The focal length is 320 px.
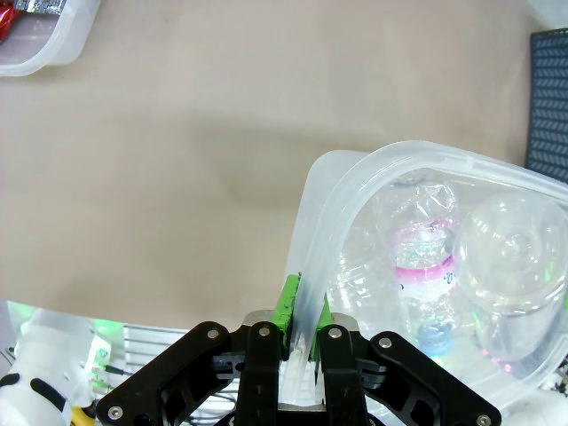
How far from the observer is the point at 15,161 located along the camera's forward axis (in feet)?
0.847

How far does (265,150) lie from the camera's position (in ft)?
1.067

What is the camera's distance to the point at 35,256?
0.292 m

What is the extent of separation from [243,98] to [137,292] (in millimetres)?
243

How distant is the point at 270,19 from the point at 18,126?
291mm

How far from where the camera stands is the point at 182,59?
278 mm

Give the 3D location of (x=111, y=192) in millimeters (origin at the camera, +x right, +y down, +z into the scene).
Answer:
(-177, -26, 298)

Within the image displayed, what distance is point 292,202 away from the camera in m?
0.350

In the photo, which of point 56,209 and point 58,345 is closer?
point 56,209

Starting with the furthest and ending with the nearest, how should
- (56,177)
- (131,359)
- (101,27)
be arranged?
1. (131,359)
2. (56,177)
3. (101,27)

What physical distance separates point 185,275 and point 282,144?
7.02 inches

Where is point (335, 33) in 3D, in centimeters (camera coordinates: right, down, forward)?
(5.6, -19.8, 30.4)

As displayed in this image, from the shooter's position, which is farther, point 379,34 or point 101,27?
point 379,34

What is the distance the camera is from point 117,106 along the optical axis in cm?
27.6

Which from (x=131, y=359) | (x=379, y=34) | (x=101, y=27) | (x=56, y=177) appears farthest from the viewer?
(x=131, y=359)

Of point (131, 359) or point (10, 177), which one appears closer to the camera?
point (10, 177)

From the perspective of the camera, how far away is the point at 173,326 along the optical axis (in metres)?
0.358

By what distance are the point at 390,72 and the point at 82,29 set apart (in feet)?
1.099

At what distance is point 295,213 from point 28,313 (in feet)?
1.586

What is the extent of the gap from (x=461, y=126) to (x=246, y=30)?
0.971 ft

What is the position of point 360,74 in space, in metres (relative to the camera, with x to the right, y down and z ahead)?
(0.085, -0.157, 0.324)

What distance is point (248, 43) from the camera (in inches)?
11.33

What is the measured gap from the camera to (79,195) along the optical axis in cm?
29.0
